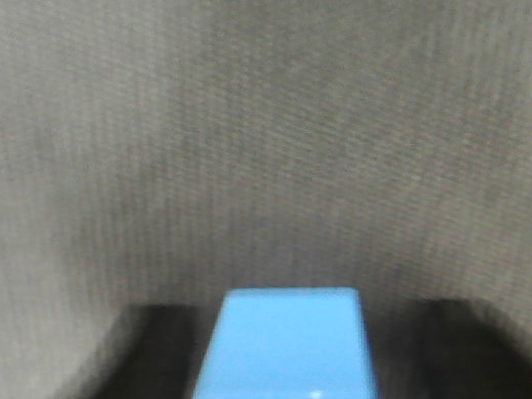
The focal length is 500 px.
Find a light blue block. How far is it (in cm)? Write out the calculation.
Location: (284, 395)
Edges: (199, 376), (373, 376)
Apparent size = 373 − 199 = 174 px
Physical size ≈ 2.8 cm
Distance from the camera = focal length × physical size ÷ apparent size = 500 × 2.8 ÷ 174 = 8.0 cm
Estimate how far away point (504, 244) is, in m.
0.111
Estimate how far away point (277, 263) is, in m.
0.115
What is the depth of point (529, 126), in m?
0.103
